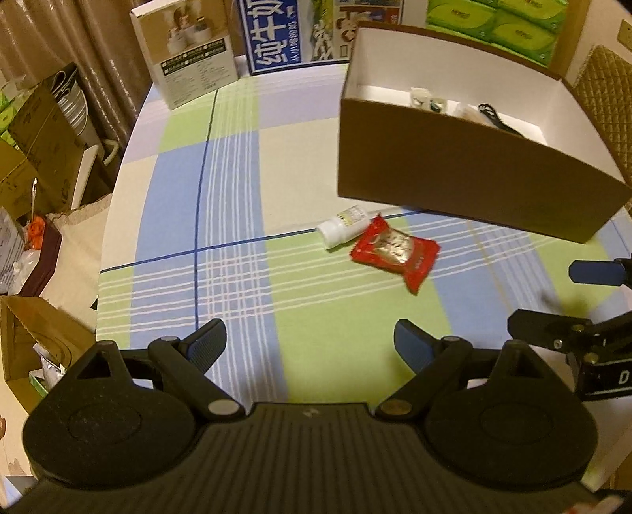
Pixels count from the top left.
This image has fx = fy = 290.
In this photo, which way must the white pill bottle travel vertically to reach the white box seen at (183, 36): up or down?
up
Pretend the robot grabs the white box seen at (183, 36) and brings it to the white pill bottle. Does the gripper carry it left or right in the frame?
right
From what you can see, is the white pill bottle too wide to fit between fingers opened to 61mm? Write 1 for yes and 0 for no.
0
